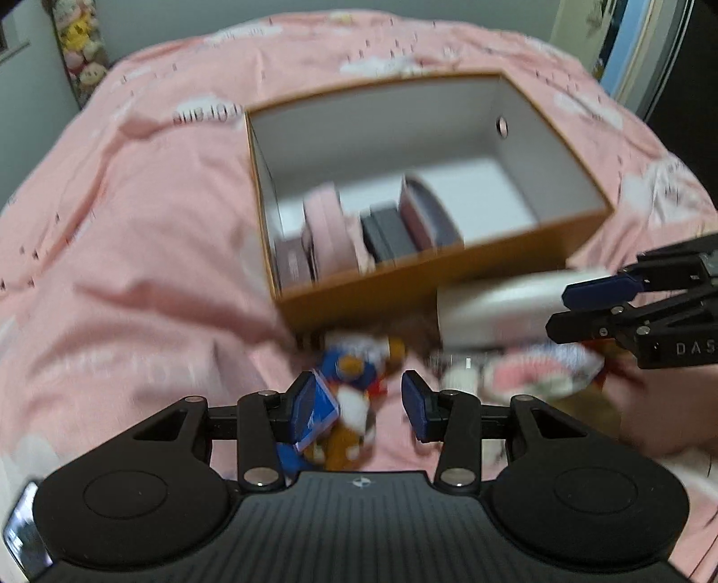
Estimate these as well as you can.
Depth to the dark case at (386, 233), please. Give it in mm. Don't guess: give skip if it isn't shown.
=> approximately 260 millimeters
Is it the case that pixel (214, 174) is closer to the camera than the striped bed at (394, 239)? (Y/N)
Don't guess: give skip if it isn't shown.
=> skip
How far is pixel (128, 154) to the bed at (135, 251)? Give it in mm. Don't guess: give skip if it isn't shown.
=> approximately 295 millimeters
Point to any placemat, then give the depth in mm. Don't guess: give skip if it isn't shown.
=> skip
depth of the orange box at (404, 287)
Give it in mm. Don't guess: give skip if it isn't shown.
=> approximately 247 millimeters
